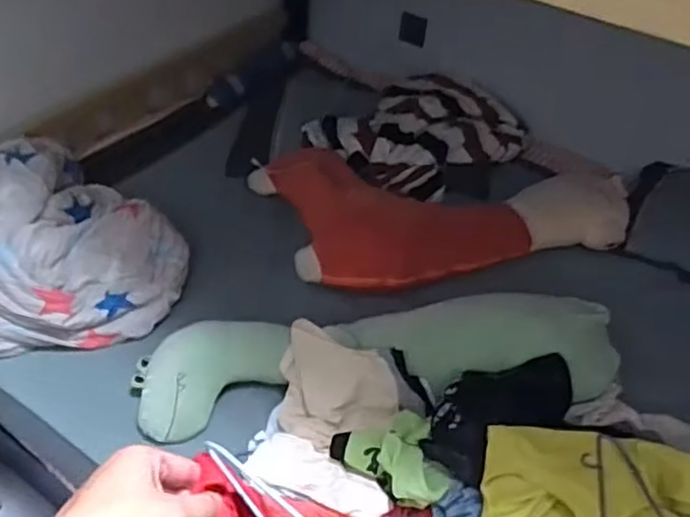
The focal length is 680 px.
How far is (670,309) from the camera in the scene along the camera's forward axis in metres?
1.553

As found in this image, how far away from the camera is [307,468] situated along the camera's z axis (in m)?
1.127

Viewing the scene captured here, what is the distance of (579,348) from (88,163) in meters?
1.223

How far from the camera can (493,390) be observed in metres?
1.131

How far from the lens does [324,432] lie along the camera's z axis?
45.73 inches

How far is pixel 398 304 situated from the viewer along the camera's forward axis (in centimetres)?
147.4

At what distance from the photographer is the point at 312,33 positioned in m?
2.165

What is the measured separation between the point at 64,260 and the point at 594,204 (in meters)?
1.178

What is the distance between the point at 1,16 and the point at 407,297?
1.058 metres

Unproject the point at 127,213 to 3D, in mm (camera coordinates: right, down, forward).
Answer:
(-453, -93, 1411)

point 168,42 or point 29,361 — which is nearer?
point 29,361

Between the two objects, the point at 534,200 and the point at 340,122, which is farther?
the point at 340,122

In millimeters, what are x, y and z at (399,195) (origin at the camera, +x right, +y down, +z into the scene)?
(130, -151, 1616)

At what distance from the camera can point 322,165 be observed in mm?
1691

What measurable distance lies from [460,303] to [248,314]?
453mm

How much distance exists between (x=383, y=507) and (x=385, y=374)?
21.6cm

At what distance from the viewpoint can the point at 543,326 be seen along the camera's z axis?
4.059ft

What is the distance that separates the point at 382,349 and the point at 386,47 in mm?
1170

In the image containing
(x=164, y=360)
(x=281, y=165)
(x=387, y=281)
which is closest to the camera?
(x=164, y=360)

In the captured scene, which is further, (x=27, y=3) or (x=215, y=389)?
(x=27, y=3)

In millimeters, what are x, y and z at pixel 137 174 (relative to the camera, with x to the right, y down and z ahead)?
(-520, -210, 1694)

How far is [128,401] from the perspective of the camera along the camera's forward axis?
52.71 inches

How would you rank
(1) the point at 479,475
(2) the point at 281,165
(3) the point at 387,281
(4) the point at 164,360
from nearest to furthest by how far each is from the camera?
(1) the point at 479,475
(4) the point at 164,360
(3) the point at 387,281
(2) the point at 281,165
